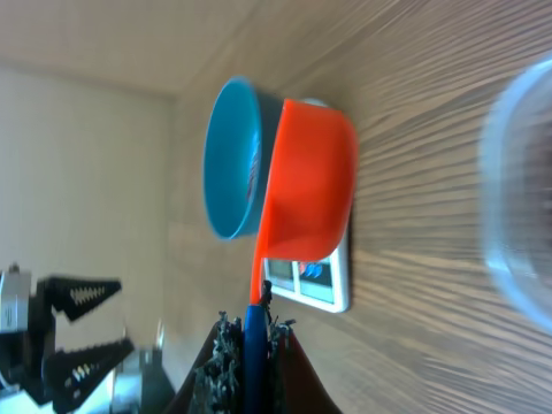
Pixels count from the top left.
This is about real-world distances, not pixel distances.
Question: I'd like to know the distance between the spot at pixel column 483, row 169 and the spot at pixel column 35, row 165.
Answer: Approx. 1049mm

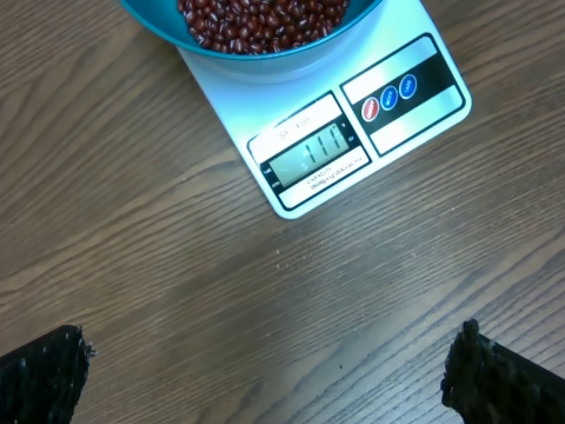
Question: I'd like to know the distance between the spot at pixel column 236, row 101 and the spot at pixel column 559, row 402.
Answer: Approx. 233mm

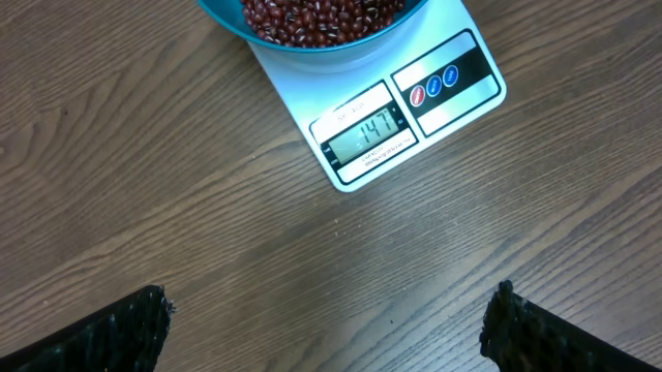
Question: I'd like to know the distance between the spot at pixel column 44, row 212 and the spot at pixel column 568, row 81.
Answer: Approx. 459mm

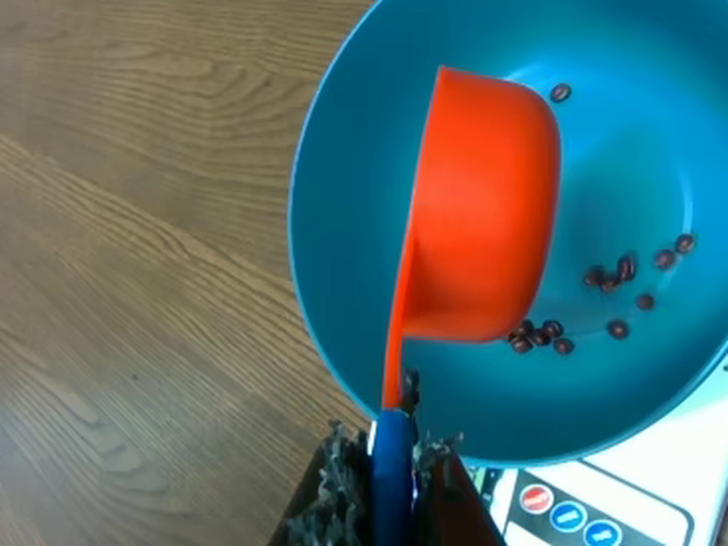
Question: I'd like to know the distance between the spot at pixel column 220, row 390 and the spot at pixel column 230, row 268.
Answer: Approx. 79mm

